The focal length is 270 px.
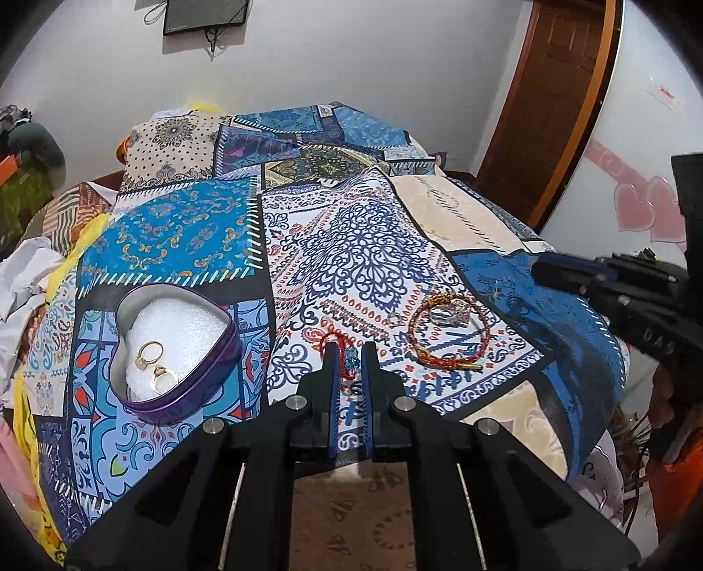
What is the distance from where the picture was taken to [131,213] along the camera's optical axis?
0.24 metres

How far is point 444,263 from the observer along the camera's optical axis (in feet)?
0.74

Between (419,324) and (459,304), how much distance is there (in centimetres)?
4.2

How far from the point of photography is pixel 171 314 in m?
0.17

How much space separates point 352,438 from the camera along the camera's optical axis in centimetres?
11.0

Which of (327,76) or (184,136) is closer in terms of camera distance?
(184,136)

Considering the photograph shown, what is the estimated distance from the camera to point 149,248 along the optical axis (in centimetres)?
22.3

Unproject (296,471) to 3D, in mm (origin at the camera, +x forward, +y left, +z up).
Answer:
(97, 25, -84)

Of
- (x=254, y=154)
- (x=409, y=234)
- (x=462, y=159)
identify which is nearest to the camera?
(x=409, y=234)

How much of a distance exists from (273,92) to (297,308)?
1429mm

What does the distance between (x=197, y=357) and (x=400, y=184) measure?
346 millimetres

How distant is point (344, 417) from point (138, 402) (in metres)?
0.12

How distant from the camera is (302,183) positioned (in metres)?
0.34

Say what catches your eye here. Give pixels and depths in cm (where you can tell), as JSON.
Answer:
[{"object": "heart-shaped purple tin", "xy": [175, 346], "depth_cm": 15.1}, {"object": "red beaded bracelet", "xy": [351, 360]}, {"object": "red-and-gold cord bracelet", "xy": [447, 338]}, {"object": "patchwork bedspread", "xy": [364, 259], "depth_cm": 20.8}]

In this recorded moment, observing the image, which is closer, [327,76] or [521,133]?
[327,76]

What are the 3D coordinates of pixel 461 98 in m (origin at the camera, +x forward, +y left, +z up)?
(1.495, -0.783, 1.332)

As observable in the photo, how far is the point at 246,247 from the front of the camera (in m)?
0.26

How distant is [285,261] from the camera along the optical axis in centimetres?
25.4
